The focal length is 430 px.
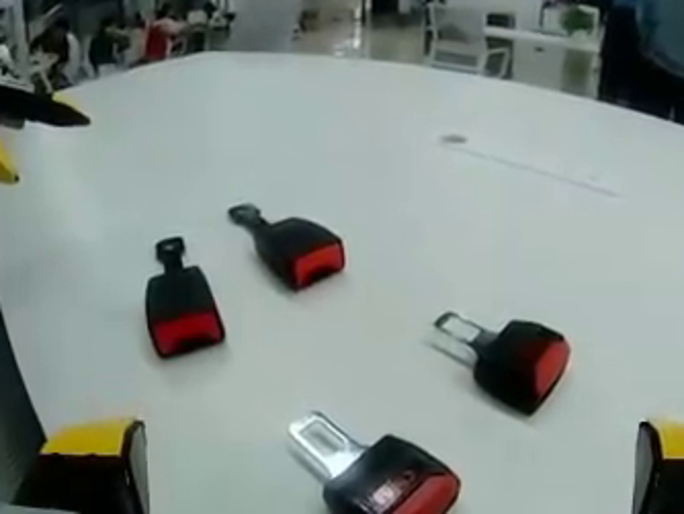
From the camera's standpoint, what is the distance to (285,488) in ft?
0.658

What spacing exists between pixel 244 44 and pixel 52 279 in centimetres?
170.2

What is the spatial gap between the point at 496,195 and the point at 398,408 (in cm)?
32.7

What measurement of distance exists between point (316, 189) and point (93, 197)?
31.9 centimetres

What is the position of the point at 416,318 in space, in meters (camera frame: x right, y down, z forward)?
(0.054, 0.045, 0.311)

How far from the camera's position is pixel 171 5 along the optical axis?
207.45 inches

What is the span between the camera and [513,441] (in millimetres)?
215

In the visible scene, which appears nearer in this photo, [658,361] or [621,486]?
[621,486]

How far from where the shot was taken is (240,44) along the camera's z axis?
1.763m

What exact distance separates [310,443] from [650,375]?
0.762ft

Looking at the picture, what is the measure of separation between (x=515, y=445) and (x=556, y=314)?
0.129 m

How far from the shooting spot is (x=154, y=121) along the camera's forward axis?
0.857 meters

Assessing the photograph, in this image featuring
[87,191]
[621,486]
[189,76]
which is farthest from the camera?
[189,76]

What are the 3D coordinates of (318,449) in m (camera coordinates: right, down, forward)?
(-0.014, 0.105, 0.220)

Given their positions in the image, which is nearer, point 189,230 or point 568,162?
point 189,230

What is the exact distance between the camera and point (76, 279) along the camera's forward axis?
0.365m

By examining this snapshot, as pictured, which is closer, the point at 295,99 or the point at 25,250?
the point at 25,250

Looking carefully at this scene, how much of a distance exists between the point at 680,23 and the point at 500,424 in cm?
206.1

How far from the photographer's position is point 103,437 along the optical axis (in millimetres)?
95

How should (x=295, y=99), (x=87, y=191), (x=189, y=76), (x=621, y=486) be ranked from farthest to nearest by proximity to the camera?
(x=189, y=76) > (x=295, y=99) > (x=87, y=191) > (x=621, y=486)

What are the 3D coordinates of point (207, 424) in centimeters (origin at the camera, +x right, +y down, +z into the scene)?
(-8.0, 9.9, 23.5)

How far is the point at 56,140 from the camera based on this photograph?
0.846 meters

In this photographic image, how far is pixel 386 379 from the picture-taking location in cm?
26.3
